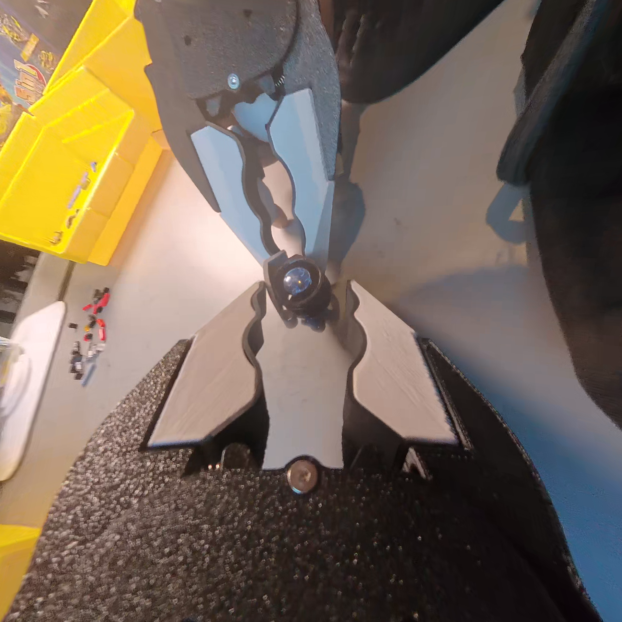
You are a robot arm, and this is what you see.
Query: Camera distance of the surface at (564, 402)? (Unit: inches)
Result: The distance from the camera to the surface at (564, 402) is 4.2 in.
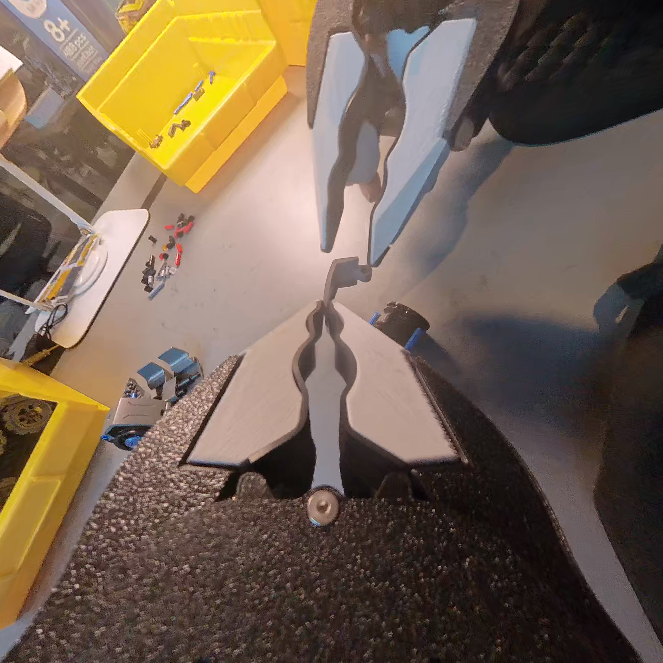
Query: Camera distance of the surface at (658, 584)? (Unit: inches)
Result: The distance from the camera to the surface at (658, 584) is 3.5 in.
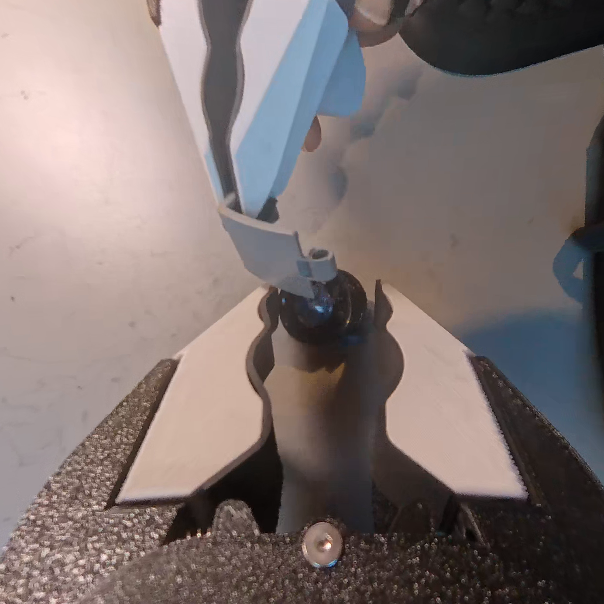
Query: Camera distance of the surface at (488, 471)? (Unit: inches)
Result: The distance from the camera to the surface at (488, 471) is 2.4 in.
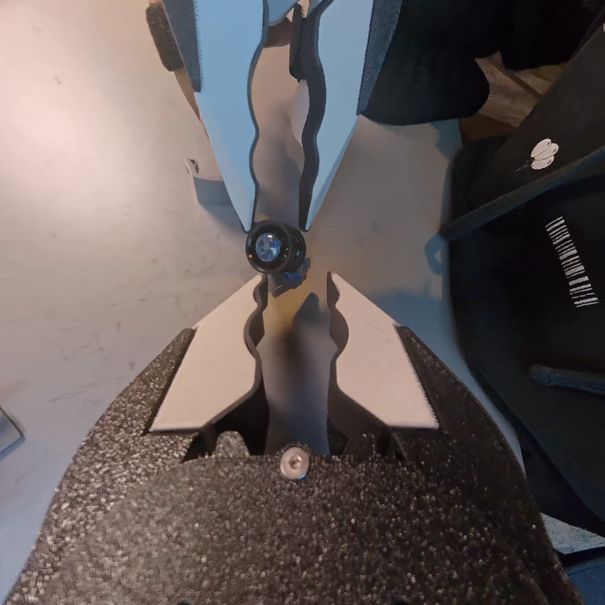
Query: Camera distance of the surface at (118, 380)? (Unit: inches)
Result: The distance from the camera to the surface at (118, 380) is 5.2 in.
